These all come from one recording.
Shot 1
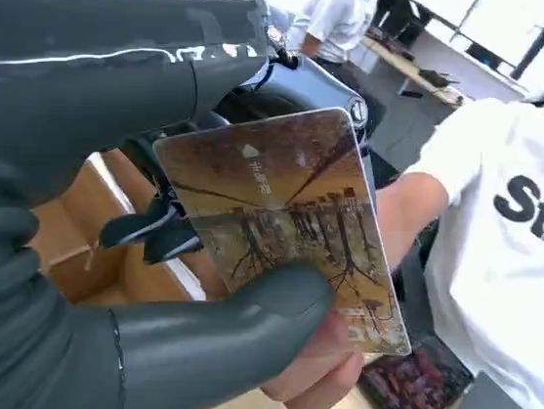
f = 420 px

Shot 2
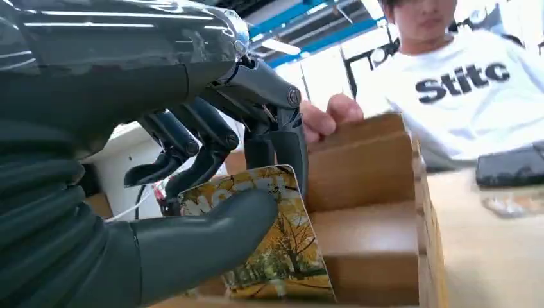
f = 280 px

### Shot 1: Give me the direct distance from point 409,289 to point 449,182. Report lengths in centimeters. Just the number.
19.4

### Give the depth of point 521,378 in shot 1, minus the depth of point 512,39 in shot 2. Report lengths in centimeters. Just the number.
-10.6

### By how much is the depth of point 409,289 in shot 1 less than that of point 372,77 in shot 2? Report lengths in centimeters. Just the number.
11.1

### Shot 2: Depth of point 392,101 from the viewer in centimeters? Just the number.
74.1

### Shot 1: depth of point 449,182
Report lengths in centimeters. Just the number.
61.5

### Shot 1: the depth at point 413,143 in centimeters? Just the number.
248.5

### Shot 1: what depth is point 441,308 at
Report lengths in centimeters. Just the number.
68.7

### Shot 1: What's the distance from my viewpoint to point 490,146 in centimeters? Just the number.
65.9

